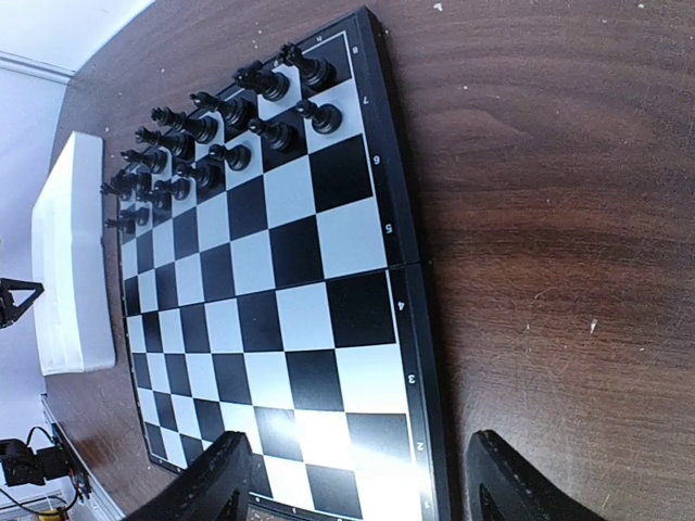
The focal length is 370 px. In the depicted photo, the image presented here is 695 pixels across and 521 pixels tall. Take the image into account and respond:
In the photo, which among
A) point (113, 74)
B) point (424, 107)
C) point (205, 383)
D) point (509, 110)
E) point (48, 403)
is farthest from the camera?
point (48, 403)

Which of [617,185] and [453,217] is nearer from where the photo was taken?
[617,185]

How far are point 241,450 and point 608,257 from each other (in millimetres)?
151

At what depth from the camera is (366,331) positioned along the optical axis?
165 millimetres

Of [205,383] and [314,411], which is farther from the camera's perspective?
[205,383]

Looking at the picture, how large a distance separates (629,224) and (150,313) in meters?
0.315

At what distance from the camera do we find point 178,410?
0.801 feet

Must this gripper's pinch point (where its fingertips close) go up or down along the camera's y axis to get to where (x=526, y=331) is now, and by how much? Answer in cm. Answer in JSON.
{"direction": "up", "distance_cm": 2.3}

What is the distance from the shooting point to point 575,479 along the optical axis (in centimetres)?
12.6

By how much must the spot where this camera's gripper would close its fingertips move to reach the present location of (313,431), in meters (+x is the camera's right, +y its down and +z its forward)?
(-0.023, 0.037, 0.087)

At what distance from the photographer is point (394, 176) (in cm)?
16.1

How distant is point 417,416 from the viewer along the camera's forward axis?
15.1 centimetres

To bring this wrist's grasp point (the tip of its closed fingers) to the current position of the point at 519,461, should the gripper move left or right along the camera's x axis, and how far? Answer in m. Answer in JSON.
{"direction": "right", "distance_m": 0.037}

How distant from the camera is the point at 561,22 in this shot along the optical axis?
0.132 meters

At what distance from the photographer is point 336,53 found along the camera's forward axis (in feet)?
0.583

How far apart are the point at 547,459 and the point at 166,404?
10.51 inches

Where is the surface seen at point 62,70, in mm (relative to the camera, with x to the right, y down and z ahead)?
(-618, -401, 542)

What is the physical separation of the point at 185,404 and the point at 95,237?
234 mm

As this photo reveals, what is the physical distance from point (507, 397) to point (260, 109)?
0.204 m

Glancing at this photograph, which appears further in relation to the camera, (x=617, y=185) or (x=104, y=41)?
(x=104, y=41)

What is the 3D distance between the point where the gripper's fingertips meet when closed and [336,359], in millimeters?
82

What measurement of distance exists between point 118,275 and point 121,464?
0.840 ft

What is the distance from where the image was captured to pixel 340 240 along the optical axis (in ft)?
0.569

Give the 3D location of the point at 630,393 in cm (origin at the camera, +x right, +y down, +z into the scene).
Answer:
(11.7, 5.7, 11.8)

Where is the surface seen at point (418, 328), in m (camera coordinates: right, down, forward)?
(0.028, 0.030, 0.154)

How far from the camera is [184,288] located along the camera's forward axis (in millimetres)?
237

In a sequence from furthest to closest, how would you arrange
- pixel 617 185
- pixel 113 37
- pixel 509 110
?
pixel 113 37, pixel 509 110, pixel 617 185
